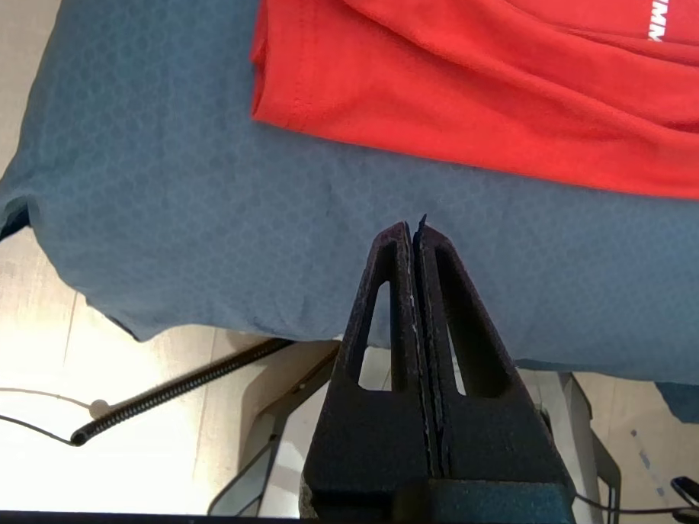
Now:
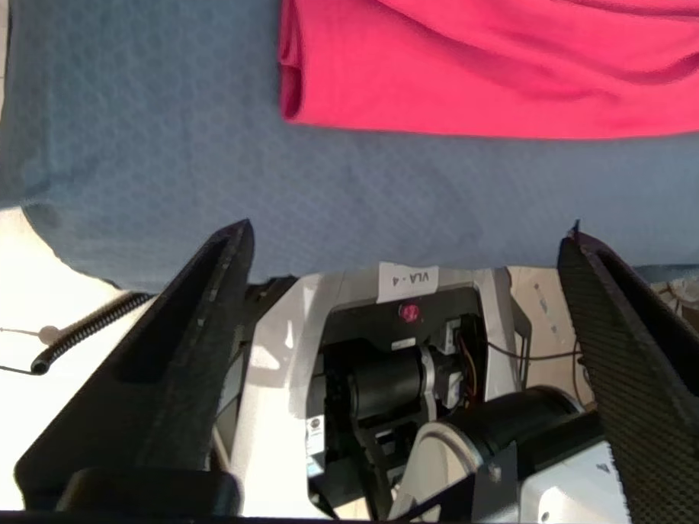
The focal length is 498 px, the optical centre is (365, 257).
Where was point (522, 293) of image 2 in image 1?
[615, 439]
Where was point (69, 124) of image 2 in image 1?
[60, 118]
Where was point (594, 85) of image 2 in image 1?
[621, 125]
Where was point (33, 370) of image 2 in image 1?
[72, 440]
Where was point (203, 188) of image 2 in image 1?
[173, 189]
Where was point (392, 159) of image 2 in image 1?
[380, 183]
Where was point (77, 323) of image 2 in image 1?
[126, 401]
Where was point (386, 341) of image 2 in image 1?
hidden
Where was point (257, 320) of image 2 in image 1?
[289, 413]
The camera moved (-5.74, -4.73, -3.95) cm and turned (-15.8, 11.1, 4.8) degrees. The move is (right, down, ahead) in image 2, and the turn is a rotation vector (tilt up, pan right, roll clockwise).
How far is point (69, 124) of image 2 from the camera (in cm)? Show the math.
Match in image 1: (60, 118)
Lens distortion: small
Without the rotation = (60, 118) rotated by (15.8, -11.1, -4.8) degrees = (-172, -48)
Disparity in x = -172 - 69 = -241 px
Pixels from centre = -172 - 365 = -537 px
Depth = (focal length * move right - pixels from centre * move ahead) / disparity = (498 * (-5.74) - (-537) * (-3.95)) / (-241) = (-2858.52 - 2121.15) / (-241) = -4979.67 / (-241) = 20.7 cm
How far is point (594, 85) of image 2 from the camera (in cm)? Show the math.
Match in image 1: (621, 125)
Lens distortion: small
Without the rotation = (621, 125) rotated by (15.8, -11.1, -4.8) degrees = (513, -39)
Disparity in y = -39 - 85 = -124 px
Pixels from centre = -39 - 257 = -296 px
Depth = (focal length * move down - pixels from centre * move ahead) / disparity = (498 * (-4.73) - (-296) * (-3.95)) / (-124) = (-2355.54 - 1169.2) / (-124) = -3524.74 / (-124) = 28.4 cm
